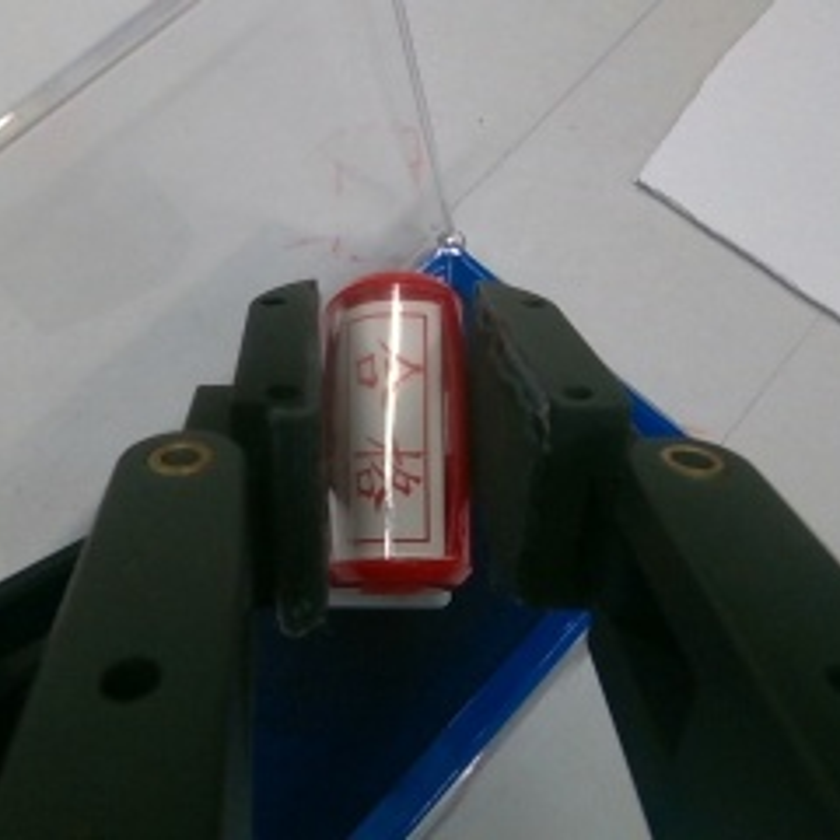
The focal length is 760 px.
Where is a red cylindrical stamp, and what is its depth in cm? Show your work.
Location: (397, 362)
Edge pixels: (393, 274), (400, 592)
Size in the image = sqrt((400 - 393)^2 + (592 - 274)^2) = 318 px
True size: about 4.5 cm
Depth = focal length * true size / size in the image = 760 * 4.5 / 318 = 10.8 cm
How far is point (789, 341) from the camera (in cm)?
19.3
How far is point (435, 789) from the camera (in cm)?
15.0
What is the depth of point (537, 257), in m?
0.20
